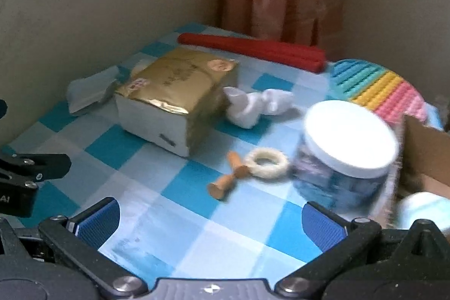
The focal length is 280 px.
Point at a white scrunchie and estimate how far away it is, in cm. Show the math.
Position in the image: (279, 166)
Edge pixels: (244, 163), (289, 163)
Size in the image = 289 - 244 = 45 px
True size ≈ 4.8 cm
Distance = focal length · true size / size in the image = 280 · 4.8 / 45 = 29.9 cm
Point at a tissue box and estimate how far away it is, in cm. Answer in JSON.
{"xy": [176, 99], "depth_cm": 28.5}
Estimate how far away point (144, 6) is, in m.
0.459
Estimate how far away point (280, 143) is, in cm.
33.4
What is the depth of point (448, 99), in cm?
91.3
